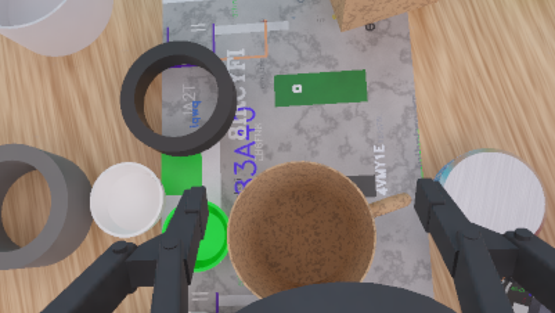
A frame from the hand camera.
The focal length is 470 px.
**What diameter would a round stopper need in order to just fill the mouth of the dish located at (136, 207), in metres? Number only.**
0.060

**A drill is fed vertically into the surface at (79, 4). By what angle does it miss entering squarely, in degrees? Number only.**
86

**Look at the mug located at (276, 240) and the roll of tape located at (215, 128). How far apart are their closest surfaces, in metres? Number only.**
0.071

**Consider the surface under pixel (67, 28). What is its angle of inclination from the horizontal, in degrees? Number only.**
86

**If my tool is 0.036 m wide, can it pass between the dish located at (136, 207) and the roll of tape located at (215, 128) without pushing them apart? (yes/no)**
No.

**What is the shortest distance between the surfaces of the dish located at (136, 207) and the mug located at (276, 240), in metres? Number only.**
0.079

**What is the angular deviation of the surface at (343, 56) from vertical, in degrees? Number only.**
90

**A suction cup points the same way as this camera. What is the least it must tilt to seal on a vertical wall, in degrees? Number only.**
79

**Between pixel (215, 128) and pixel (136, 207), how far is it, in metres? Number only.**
0.103

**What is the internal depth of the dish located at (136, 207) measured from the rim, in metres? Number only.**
0.021

